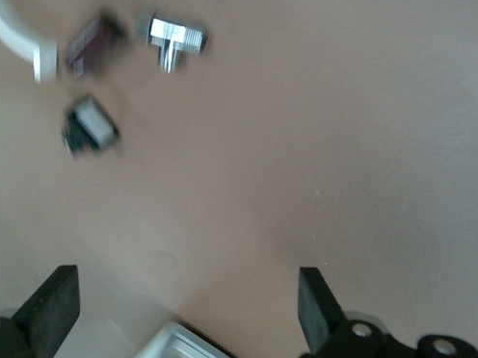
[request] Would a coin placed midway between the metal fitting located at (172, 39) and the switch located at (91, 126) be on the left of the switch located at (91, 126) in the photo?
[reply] no
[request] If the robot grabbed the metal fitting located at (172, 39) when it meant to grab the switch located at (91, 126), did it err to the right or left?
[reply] right
